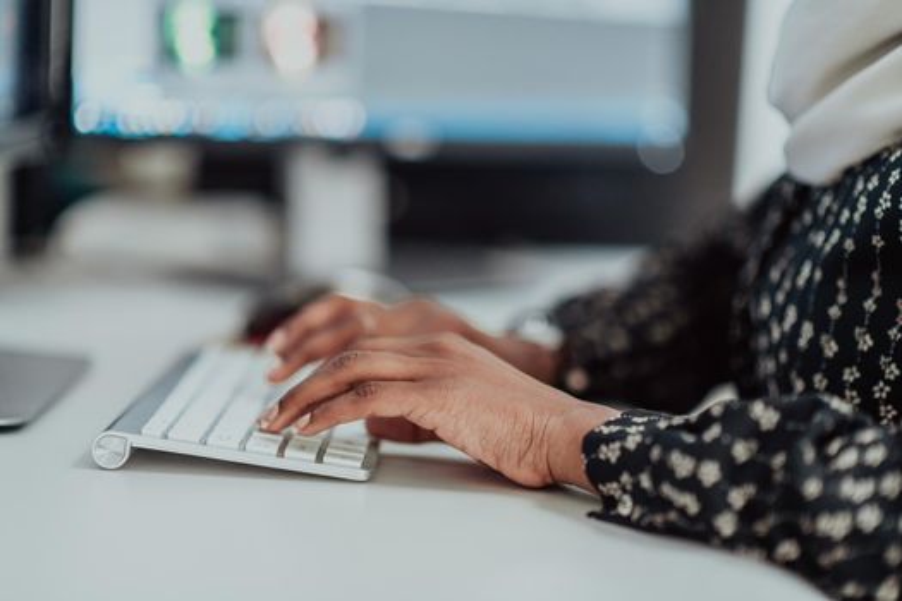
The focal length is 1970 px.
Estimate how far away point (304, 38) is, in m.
1.424
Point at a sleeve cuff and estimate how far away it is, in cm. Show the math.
Position in the image: (621, 462)
Edge pixels: (609, 519), (633, 411)
Span in pixels = sqrt((633 - 609)^2 + (519 - 411)^2) = 111 px
Physical span ≈ 5.2 cm
Distance from the camera = focal length * physical span / span in pixels = 1970 * 5.2 / 111 = 92.3 cm
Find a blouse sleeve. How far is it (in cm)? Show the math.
Position in the image: (657, 327)
Edge pixels: (578, 395), (753, 215)
Span in pixels = sqrt((753 - 578)^2 + (395 - 215)^2) = 251 px
Physical span ≈ 15.6 cm
Distance from the camera = focal length * physical span / span in pixels = 1970 * 15.6 / 251 = 122.4 cm
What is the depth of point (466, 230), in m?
1.679
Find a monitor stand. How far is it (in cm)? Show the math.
Position in the image: (334, 212)
Edge pixels: (332, 150), (334, 275)
Span in pixels = sqrt((334 - 332)^2 + (275 - 150)^2) = 125 px
Physical span ≈ 9.5 cm
Distance from the camera = focal length * physical span / span in pixels = 1970 * 9.5 / 125 = 149.7 cm
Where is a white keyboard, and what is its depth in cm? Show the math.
Position in the image: (227, 421)
Edge pixels: (131, 407), (375, 445)
Span in pixels = sqrt((375 - 131)^2 + (445 - 407)^2) = 247 px
Physical span ≈ 12.4 cm
Distance from the camera = focal length * physical span / span in pixels = 1970 * 12.4 / 247 = 98.9 cm
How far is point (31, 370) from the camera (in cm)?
110.1
